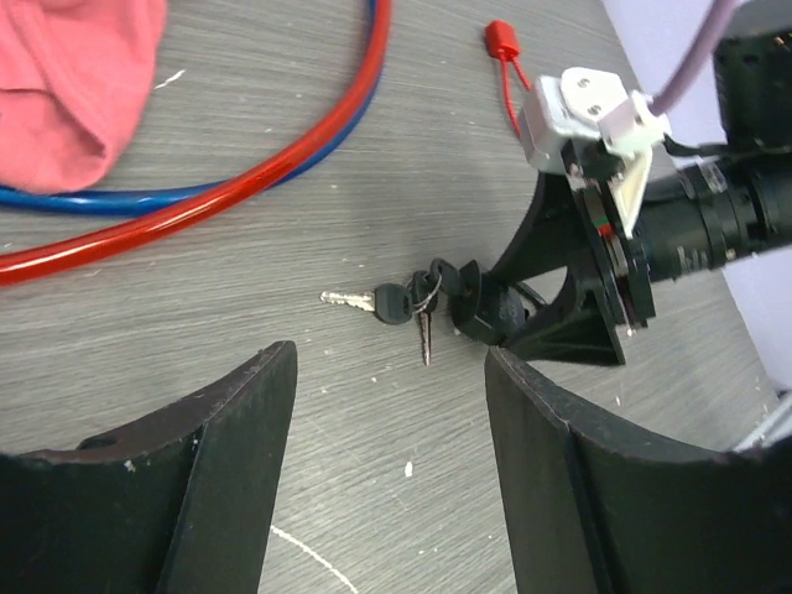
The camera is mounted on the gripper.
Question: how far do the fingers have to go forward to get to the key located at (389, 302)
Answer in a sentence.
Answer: Counting only the direction the gripper points, the key located at (389, 302) is ahead of the jaw tips by 115 millimeters.

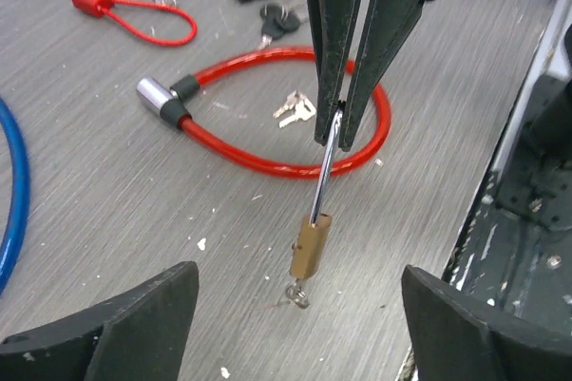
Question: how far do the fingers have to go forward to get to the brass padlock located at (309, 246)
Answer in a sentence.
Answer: Counting only the direction the gripper points, the brass padlock located at (309, 246) is ahead of the jaw tips by 17 millimeters.

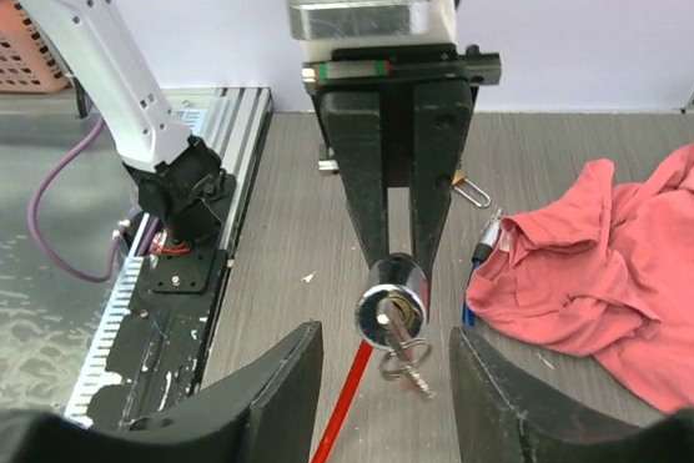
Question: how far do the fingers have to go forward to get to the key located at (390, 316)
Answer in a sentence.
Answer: Counting only the direction the gripper points, the key located at (390, 316) is ahead of the jaw tips by 10 millimeters.

